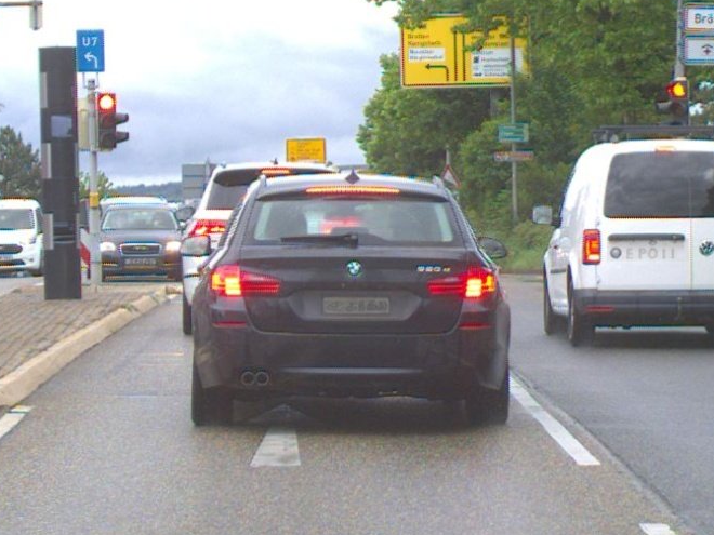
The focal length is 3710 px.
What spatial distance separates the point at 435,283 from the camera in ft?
67.2

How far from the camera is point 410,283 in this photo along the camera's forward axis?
20382 millimetres

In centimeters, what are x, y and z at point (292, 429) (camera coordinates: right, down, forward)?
(-37, 94, 2151)

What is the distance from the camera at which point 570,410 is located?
2358cm

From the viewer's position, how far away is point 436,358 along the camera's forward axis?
2035 centimetres

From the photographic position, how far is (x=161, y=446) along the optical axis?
20150mm

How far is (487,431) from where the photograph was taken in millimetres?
21460

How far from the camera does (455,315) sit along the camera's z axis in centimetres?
2040

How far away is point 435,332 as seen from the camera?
20.3 m

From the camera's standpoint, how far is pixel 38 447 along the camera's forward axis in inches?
783

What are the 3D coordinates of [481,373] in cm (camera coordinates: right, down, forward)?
(68, 58, 2031)
